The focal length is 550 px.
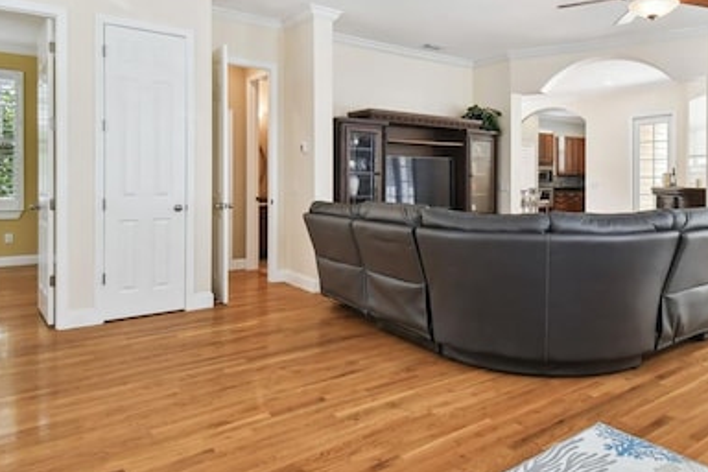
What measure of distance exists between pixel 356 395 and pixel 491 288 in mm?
915

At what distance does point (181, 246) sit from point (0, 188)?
4.25 metres

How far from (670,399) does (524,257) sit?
40.4 inches

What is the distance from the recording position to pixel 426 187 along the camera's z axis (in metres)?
6.95

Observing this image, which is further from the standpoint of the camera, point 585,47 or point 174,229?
point 585,47

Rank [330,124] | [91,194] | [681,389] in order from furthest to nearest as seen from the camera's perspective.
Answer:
[330,124] → [91,194] → [681,389]

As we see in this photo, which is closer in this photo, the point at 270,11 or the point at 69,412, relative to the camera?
the point at 69,412

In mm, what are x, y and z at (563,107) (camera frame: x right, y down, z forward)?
(4107, -2506, 10114)

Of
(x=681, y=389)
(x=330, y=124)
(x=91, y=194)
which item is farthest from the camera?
(x=330, y=124)

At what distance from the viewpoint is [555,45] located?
6438 mm

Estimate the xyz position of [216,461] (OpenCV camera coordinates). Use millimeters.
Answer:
(-524, 889, 2349)

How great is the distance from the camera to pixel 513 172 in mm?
7197

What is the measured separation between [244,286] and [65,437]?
3.32 meters

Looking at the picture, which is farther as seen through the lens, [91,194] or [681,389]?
[91,194]

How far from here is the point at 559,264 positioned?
2803mm

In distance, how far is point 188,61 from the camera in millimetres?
4749

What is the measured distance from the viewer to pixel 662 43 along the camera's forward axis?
18.5 ft

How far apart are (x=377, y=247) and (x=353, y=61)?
3569mm

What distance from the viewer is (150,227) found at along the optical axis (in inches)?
186

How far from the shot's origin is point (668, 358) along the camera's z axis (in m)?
3.24

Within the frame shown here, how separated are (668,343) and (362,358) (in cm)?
190

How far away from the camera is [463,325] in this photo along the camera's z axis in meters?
3.22

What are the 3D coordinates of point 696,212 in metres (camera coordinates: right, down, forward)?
(2.09, -0.14, 3.08)
